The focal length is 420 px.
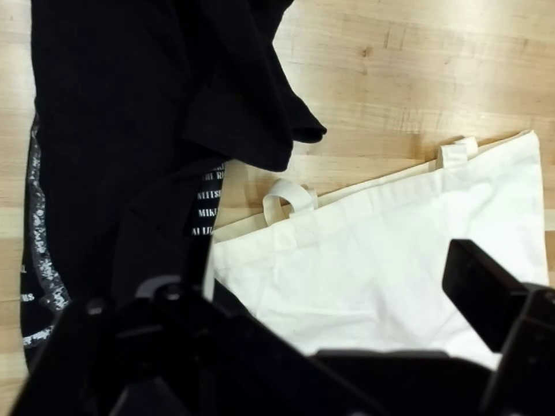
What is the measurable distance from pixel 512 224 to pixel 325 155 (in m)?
0.25

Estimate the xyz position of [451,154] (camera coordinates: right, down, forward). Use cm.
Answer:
(18.0, -5.6, 45.1)

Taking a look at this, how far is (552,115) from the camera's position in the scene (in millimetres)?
499

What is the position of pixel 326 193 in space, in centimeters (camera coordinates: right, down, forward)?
(4.9, -1.4, 43.1)

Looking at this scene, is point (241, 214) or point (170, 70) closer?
point (170, 70)

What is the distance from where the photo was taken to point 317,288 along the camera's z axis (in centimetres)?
41.8

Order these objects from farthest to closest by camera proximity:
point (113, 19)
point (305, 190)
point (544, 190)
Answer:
point (544, 190)
point (305, 190)
point (113, 19)

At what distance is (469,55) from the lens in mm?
450

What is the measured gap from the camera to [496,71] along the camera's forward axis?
464 millimetres

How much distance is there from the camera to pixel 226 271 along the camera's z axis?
38.1 cm

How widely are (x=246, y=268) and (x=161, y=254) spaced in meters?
0.09

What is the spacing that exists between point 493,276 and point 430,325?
38.6cm

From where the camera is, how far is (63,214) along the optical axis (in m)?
0.32

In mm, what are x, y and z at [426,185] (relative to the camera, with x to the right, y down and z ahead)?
(155, -24, 452)

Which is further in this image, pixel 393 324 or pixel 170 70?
pixel 393 324

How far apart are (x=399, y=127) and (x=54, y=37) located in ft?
1.06

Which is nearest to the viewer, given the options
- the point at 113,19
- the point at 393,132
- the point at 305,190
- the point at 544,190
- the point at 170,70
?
the point at 113,19

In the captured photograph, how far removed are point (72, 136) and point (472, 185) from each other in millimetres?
399

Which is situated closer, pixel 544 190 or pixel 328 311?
pixel 328 311

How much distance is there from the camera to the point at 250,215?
409 mm

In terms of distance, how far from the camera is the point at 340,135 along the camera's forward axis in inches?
16.67

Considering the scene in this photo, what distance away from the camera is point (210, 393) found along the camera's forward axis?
0.10 metres

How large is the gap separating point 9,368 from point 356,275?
33.5cm
